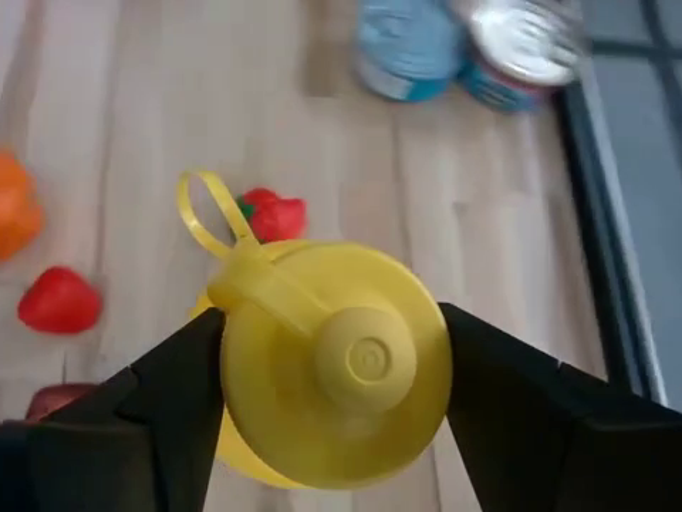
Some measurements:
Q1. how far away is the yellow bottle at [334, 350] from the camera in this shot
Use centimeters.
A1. 7.6 cm.

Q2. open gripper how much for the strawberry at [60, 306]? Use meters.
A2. 0.041 m.

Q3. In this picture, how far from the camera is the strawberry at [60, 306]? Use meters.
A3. 0.265 m.

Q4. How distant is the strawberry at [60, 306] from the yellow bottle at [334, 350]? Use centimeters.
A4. 23.7 cm.

